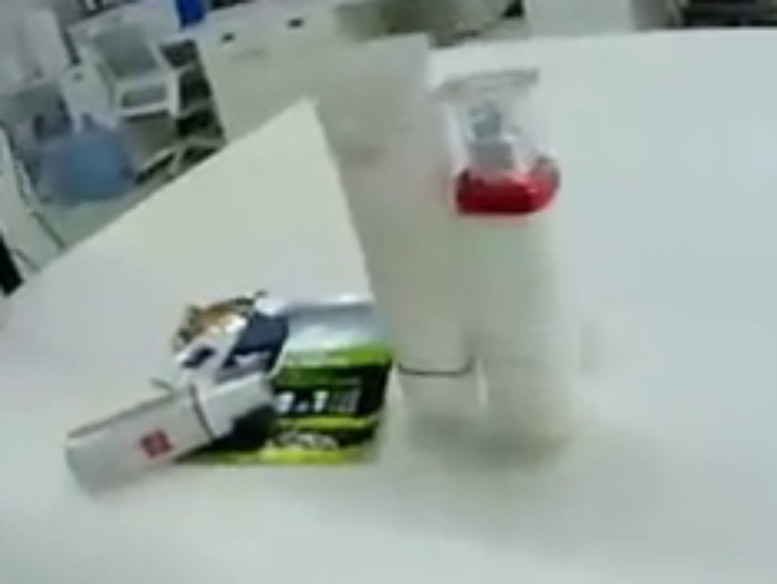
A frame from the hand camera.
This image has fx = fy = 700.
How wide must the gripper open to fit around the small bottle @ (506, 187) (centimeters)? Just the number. 3.8
